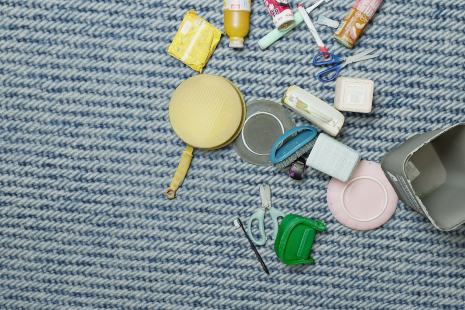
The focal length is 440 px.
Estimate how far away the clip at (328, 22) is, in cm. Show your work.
Opposite edges: (317, 18), (338, 26)
Actual size parallel to the image plane ≈ 5.6 cm
Size in pixels = √((338 - 317)² + (26 - 18)²) = 22 px
Depth = focal length · actual size / size in pixels = 440 · 5.6 / 22 = 112.0 cm
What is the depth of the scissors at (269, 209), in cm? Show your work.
Opposite edges: (270, 188), (252, 241)
Actual size parallel to the image plane ≈ 15.2 cm
Size in pixels = √((270 - 252)² + (241 - 188)²) = 56 px
Depth = focal length · actual size / size in pixels = 440 · 15.2 / 56 = 119.4 cm
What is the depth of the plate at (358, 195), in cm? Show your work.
Opposite edges: (358, 163), (389, 218)
Actual size parallel to the image plane ≈ 16.8 cm
Size in pixels = √((389 - 358)² + (218 - 163)²) = 63 px
Depth = focal length · actual size / size in pixels = 440 · 16.8 / 63 = 117.3 cm
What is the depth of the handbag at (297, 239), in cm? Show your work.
Opposite edges: (305, 217), (290, 265)
Actual size parallel to the image plane ≈ 13.2 cm
Size in pixels = √((305 - 290)² + (265 - 217)²) = 50 px
Depth = focal length · actual size / size in pixels = 440 · 13.2 / 50 = 116.2 cm
